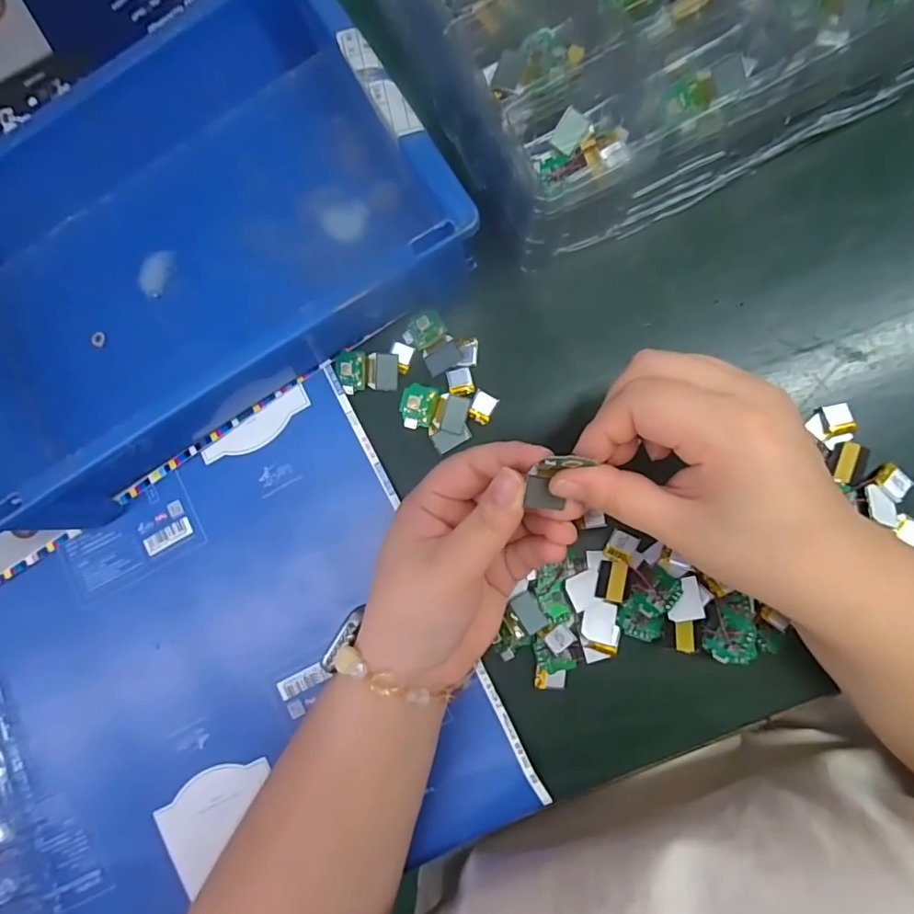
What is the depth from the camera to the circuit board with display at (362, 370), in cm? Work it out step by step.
Edge pixels: (335, 373), (398, 373)
True size across the view: about 3.8 cm
Size in pixels = 398 - 335 = 63 px
Focal length: about 530 px
Depth = focal length * true size / size in pixels = 530 * 3.8 / 63 = 32.0 cm
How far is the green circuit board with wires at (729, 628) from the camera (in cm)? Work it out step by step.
Edge pixels: (730, 592), (730, 664)
True size across the view: about 3.7 cm
Size in pixels = 664 - 592 = 72 px
Depth = focal length * true size / size in pixels = 530 * 3.7 / 72 = 27.2 cm
